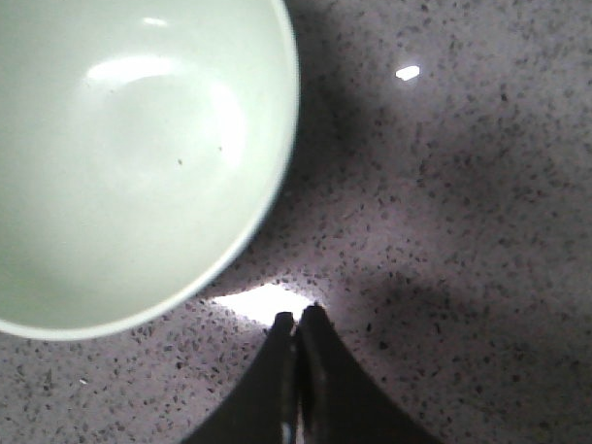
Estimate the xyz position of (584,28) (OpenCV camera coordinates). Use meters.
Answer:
(0.099, -0.067, 0.165)

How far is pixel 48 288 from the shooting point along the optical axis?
15.3 cm

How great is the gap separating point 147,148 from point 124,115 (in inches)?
0.63

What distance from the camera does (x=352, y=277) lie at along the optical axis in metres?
0.172

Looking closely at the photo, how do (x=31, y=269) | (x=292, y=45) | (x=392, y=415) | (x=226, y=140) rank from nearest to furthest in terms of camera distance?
(x=392, y=415), (x=292, y=45), (x=31, y=269), (x=226, y=140)

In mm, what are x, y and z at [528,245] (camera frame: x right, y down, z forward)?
(78, 8, 163)

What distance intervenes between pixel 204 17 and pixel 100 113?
2.22 inches

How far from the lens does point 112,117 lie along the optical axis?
18.7 cm

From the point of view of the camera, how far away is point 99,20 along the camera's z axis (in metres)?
0.175

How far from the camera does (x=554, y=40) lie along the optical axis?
0.546ft

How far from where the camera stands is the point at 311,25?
18.2 cm

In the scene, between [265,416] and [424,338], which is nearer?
[265,416]

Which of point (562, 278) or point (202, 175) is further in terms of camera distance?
point (202, 175)

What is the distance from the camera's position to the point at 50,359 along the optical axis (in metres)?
0.190

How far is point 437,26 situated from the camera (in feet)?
0.570

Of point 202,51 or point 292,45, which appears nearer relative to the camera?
point 292,45

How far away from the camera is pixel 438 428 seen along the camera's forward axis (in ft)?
0.535

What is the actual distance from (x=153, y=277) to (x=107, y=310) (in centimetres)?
2.1

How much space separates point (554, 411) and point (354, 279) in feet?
0.251

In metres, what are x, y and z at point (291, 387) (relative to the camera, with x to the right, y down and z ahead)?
(-0.001, 0.028, 0.081)

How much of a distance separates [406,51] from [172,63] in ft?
0.289

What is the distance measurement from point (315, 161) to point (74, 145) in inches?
3.69

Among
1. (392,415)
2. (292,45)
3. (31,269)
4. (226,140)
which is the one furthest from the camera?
(226,140)
